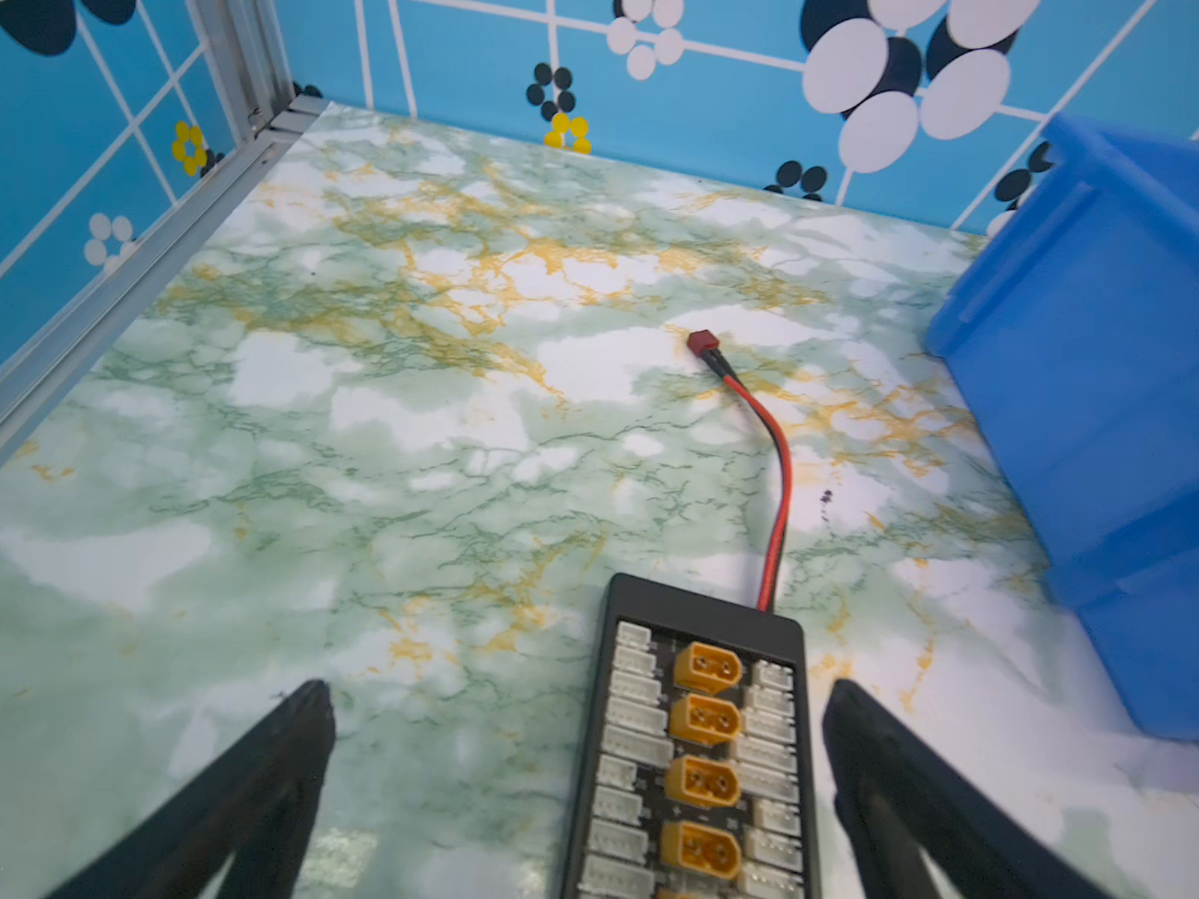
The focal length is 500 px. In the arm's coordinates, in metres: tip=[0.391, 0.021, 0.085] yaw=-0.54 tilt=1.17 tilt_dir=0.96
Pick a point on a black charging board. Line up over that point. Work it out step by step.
Black charging board: pixel (681, 616)
Where the gripper would land: (522, 771)
Offset right in the image ≈ 0.049 m
Offset up in the image ≈ 0.040 m
Image right, in the arm's axes = (cos(yaw), sin(yaw)) = (cos(-0.54), sin(-0.54)) = (0.858, -0.514)
Image up, in the arm's axes = (-sin(yaw), cos(yaw)) = (0.514, 0.858)
Move = offset right × image right + offset up × image up = 0.049 × (0.858, -0.514) + 0.040 × (0.514, 0.858) = (0.063, 0.009) m
Goal = tip + move = (0.391, 0.021) + (0.063, 0.009) = (0.454, 0.030) m
Length of the move = √(0.063² + 0.009²) = 0.064 m
Lined up before the move (within 0.02 m)? 0.064 ≥ 0.02, so no
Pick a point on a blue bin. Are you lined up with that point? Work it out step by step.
Blue bin: pixel (1095, 332)
Where the gripper would land: (522, 771)
Offset right in the image ≈ 0.229 m
Offset up in the image ≈ 0.142 m
Image right, in the arm's axes = (cos(yaw), sin(yaw)) = (cos(-0.54), sin(-0.54)) = (0.858, -0.514)
Image up, in the arm's axes = (-sin(yaw), cos(yaw)) = (0.514, 0.858)
Move = offset right × image right + offset up × image up = 0.229 × (0.858, -0.514) + 0.142 × (0.514, 0.858) = (0.269, 0.004) m
Goal = tip + move = (0.391, 0.021) + (0.269, 0.004) = (0.660, 0.025) m
Length of the move = √(0.269² + 0.004²) = 0.269 m
Lined up (within 0.02 m)? 0.269 ≥ 0.02, so no
